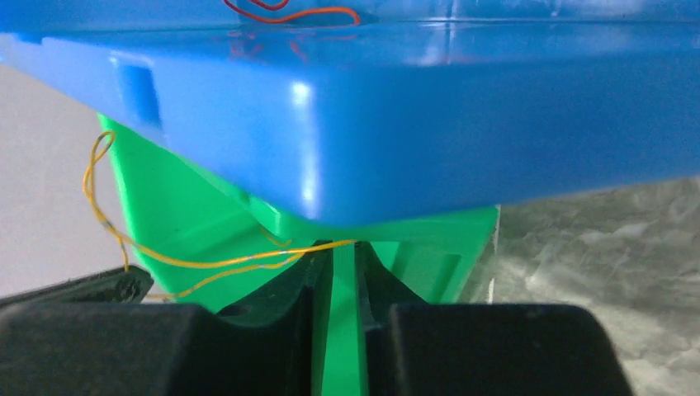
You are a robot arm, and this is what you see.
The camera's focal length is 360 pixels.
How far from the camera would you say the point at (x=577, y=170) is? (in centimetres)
5.1cm from the camera.
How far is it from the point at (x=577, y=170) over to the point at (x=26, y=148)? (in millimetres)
Around 587mm.
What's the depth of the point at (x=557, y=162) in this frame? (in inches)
Somewhere near 1.9in.
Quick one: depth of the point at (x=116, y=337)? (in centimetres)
I'd say 3.1cm.
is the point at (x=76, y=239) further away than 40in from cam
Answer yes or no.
no
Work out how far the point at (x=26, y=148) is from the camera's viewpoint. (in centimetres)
Its depth is about 43.7cm.
